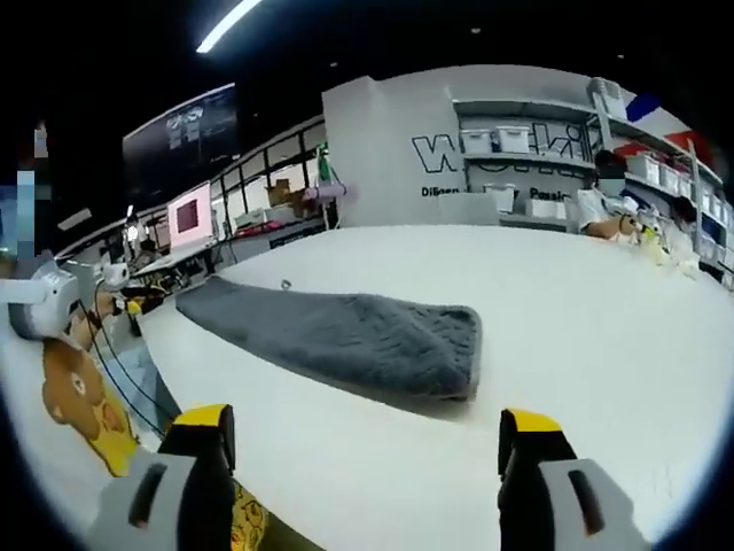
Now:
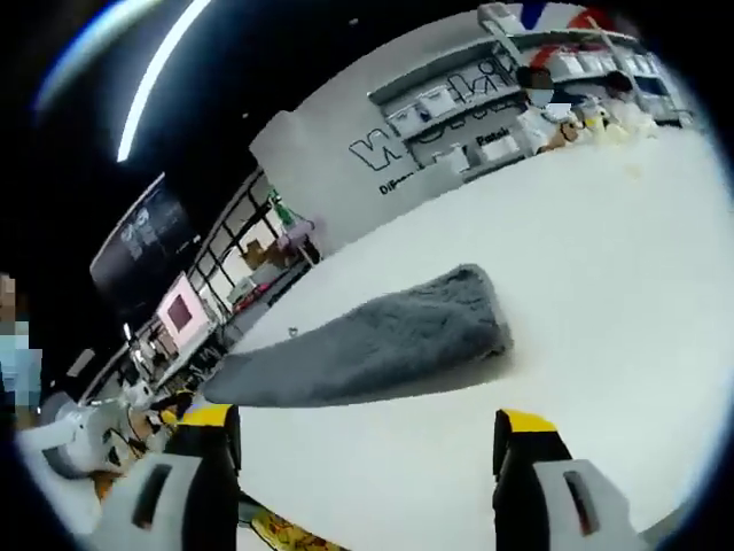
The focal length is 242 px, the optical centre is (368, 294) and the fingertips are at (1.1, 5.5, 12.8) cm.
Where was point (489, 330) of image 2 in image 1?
[461, 379]
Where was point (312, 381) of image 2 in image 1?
[286, 342]
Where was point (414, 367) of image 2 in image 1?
[385, 377]
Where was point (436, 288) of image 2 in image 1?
[430, 314]
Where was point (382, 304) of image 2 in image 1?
[378, 304]
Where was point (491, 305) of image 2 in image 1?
[474, 357]
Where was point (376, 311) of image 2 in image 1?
[370, 307]
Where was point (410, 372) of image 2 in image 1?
[379, 379]
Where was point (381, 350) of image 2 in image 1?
[360, 346]
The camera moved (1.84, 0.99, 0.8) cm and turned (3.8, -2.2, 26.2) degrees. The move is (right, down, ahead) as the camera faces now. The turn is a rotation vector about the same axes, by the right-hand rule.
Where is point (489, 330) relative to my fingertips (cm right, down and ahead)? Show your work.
Match in image 1: (461, 379)
Lens distortion: too large to triangulate
Estimated depth ≈ 15.6 cm
Right of the camera ≈ 8.5 cm
Down from the camera ≈ 2.5 cm
From the fingertips = (right, down, depth) − fingertips = (8.5, 2.5, 15.6) − (1.1, 5.5, 12.8) = (7.4, -3.0, 2.8) cm
Is that point where the fingertips would close? no
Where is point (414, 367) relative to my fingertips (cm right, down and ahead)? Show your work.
Match in image 1: (385, 377)
Lens distortion: small
With the camera's turn undone = (385, 377) rotated by (-3.8, 2.2, -26.2) degrees = (434, 377)
Shift in x = 434 − 414 = 20 px
Pixels from centre = 434 − 368 = 66 px
Depth = (focal length × move right − pixels from centre × move ahead) ÷ shift = (242 × 1.84 − 66 × 0.8) ÷ 20 = (445.28 − 52.8) ÷ 20 = 392.48 ÷ 20 = 19.6 cm
Right of the camera ≈ 3.9 cm
Down from the camera ≈ 6.2 cm
From the fingertips = (right, down, depth) − fingertips = (3.9, 6.2, 19.6) − (1.1, 5.5, 12.8) = (2.8, 0.7, 6.8) cm
Is that point where the fingertips would close? no
